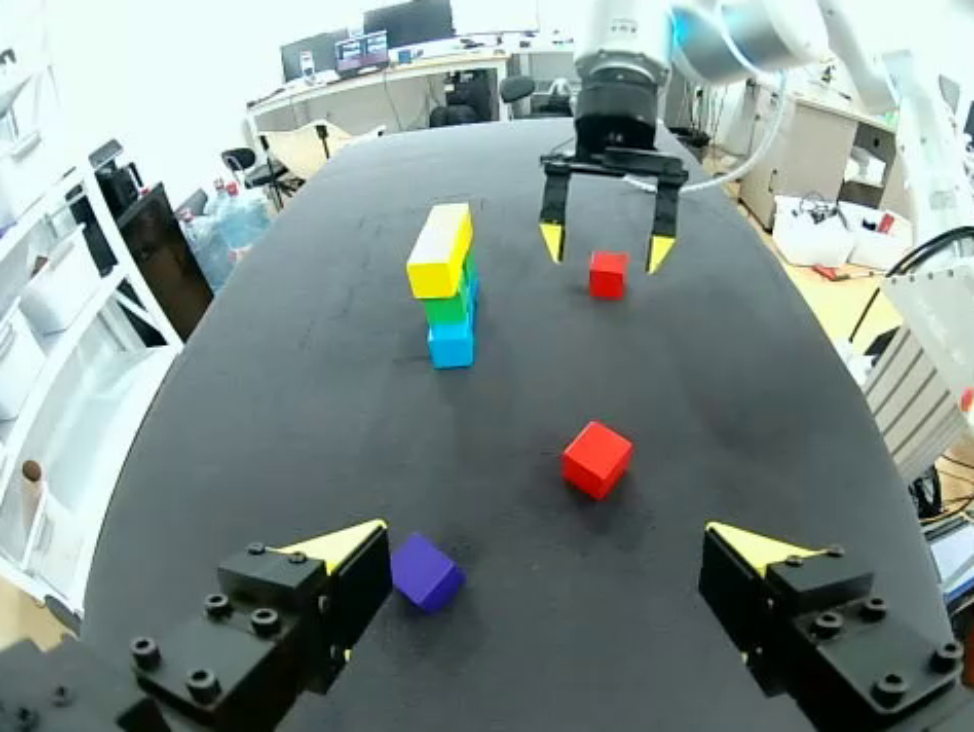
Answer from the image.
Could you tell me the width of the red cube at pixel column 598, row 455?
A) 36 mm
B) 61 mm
A
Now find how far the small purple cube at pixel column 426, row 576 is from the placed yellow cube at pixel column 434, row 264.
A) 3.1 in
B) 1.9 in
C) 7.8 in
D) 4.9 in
C
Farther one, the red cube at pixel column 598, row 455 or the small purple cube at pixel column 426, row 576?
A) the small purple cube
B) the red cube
B
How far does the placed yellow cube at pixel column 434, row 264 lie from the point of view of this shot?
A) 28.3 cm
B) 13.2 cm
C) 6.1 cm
A
